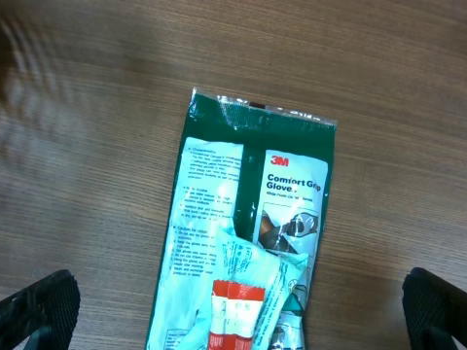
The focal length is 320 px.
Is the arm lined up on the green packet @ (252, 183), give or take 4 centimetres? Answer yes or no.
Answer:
No.
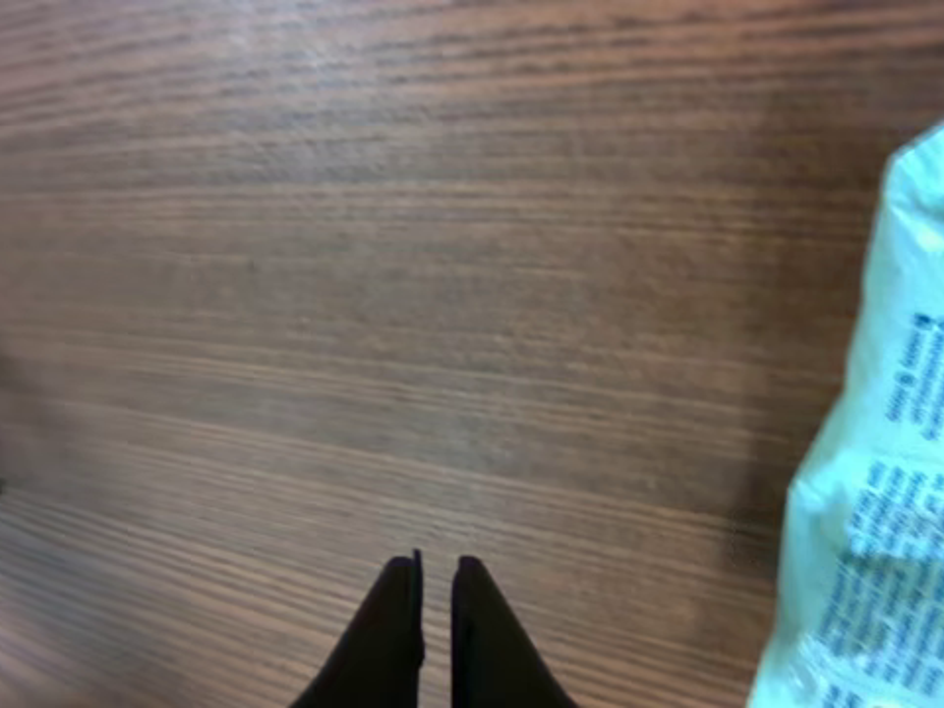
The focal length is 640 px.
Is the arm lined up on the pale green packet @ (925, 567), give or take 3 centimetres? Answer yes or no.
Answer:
No.
